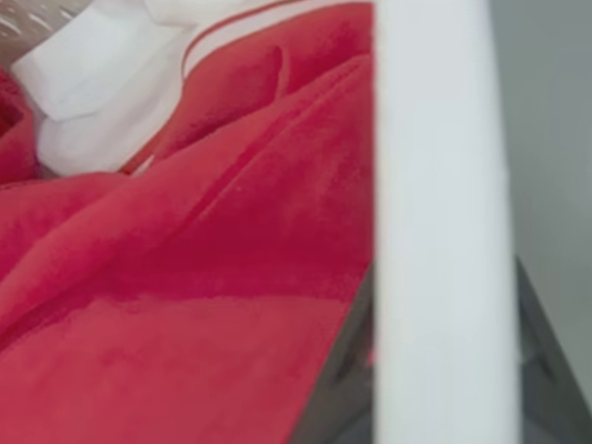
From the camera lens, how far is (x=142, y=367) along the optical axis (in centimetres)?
15.4

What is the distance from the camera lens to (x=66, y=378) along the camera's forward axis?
161mm

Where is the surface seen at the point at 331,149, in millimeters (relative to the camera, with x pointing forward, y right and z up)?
(148, 7, 14)

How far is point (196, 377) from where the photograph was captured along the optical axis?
149 mm

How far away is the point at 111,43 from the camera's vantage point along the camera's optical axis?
0.197 metres

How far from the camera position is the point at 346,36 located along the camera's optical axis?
0.504ft

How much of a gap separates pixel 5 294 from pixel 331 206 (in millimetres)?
75

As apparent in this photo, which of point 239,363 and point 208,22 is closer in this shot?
point 239,363

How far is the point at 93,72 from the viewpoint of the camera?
20.1 centimetres

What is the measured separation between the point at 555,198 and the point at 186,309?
0.499 feet

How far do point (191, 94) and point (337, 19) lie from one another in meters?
0.037

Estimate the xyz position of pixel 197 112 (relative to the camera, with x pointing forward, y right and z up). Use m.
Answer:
(0.165, -0.020, 0.023)

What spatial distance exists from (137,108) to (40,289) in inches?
2.12

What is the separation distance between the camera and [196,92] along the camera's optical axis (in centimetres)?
16.6

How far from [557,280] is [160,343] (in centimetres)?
15.8

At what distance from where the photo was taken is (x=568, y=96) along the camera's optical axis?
25.3 centimetres

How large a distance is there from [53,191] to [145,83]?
34 millimetres

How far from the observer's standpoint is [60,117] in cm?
20.9

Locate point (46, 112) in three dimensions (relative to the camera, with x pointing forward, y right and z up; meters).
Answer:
(0.211, -0.065, 0.029)
